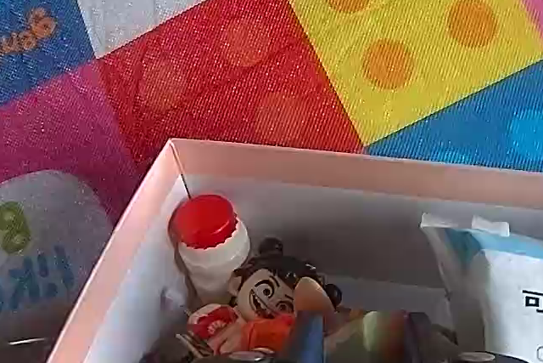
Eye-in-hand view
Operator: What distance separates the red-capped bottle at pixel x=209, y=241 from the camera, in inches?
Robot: about 8.3 in
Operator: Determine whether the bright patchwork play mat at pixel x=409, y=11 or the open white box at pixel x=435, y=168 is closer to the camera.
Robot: the open white box
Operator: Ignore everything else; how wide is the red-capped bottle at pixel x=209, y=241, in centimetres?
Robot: about 2.5 cm
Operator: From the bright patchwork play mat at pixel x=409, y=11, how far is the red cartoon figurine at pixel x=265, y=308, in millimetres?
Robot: about 151 mm
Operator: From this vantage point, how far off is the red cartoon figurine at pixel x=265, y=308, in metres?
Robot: about 0.206 m
